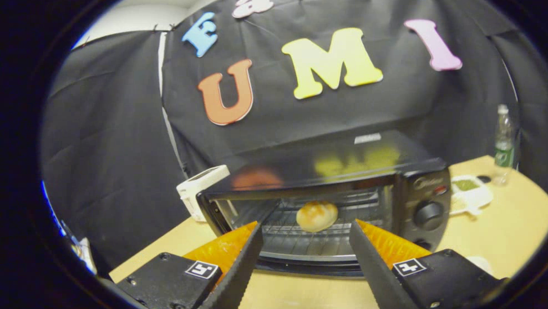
what is distance of pixel (190, 106) to the camera
Measure in centimeters. A rough figure will do.
82 centimeters
I'm trying to tell which is farther from the camera, pixel (280, 113) or pixel (415, 237).
pixel (280, 113)
Which object lies further away from the lens, pixel (245, 63) or pixel (164, 160)?
pixel (164, 160)
Report the depth value at pixel (391, 117). Measure in centimeters. A rough figure will do.
50 centimeters
Estimate the camera's range to pixel (156, 185). Measure in centimeters. A rough figure will do.
76 centimeters
what's the real distance pixel (391, 117) to pixel (415, 237)
Measure in centimeters. A rough figure will do.
51 centimeters
